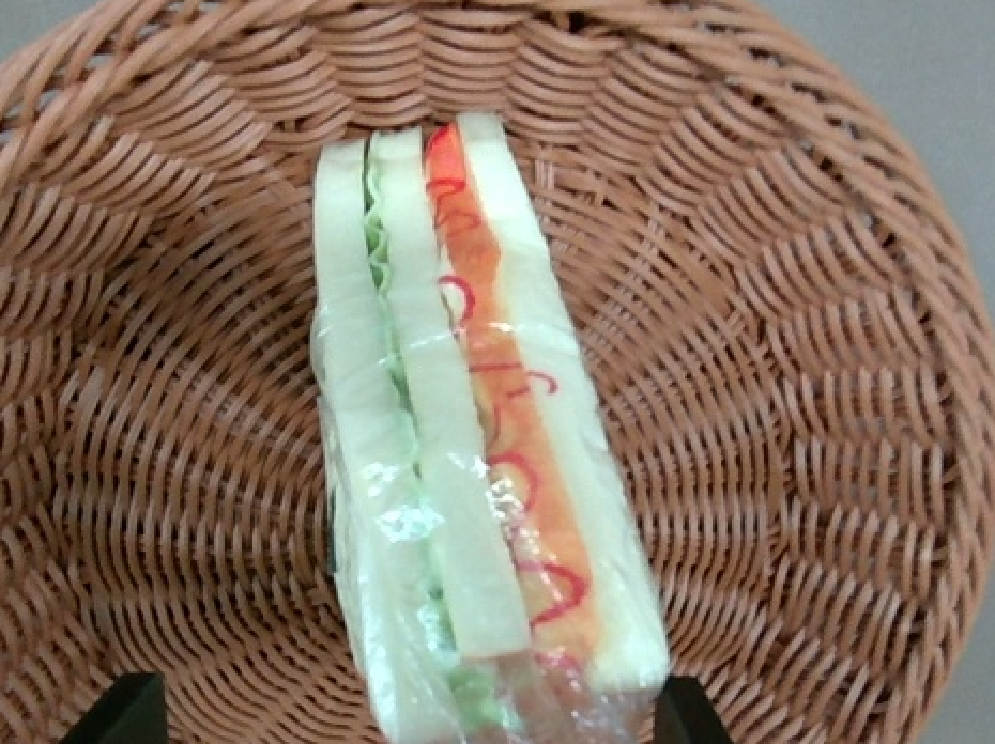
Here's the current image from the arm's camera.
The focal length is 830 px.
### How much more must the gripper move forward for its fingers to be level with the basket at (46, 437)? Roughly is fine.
About 3 inches

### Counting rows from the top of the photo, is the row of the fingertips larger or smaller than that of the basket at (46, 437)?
Larger

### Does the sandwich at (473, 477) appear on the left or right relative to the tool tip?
Right

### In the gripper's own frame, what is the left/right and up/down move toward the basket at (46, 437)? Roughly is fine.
4 inches left, then 1 inch up

